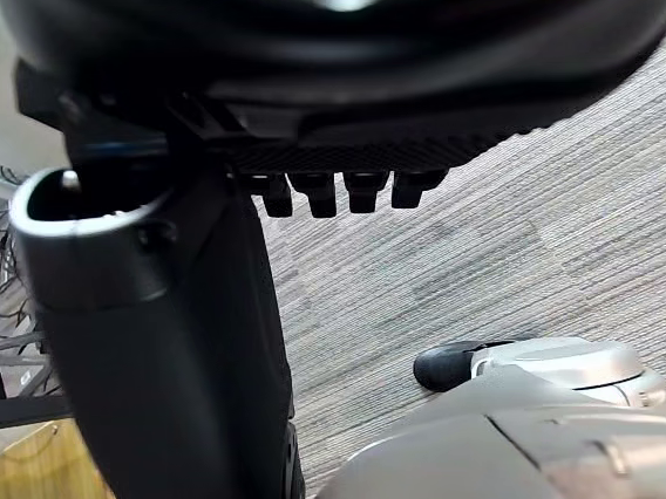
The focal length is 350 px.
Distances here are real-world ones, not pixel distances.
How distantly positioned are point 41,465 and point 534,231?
0.709 meters

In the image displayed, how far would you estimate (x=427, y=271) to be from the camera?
588 mm

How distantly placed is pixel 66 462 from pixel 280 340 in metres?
0.495

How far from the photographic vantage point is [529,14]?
4.2 cm

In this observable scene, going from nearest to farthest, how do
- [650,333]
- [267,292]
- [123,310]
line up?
[123,310] → [267,292] → [650,333]

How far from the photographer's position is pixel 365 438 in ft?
1.852

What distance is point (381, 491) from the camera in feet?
0.216

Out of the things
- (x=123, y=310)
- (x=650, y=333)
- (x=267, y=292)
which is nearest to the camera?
(x=123, y=310)

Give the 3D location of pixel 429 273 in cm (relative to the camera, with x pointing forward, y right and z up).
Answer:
(58.6, 15.9, -4.1)

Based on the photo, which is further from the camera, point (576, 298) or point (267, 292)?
point (576, 298)

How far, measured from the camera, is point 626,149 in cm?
52.2

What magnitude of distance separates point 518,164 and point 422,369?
35.7cm

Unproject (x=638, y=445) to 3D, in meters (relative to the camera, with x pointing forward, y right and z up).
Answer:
(0.065, 0.057, -0.037)

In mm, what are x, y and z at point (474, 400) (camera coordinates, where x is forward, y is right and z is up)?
(140, 56, -60)

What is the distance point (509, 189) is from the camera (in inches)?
22.45

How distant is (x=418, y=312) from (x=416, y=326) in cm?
2.3

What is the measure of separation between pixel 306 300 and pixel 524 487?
60.9 centimetres

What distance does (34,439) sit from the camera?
0.382 meters

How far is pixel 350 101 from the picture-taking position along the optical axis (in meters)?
0.049

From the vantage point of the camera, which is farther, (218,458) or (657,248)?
(657,248)

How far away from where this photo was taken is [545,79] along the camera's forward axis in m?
0.048

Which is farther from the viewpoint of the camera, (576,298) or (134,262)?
(576,298)

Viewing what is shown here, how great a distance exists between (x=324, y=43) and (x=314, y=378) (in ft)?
2.071
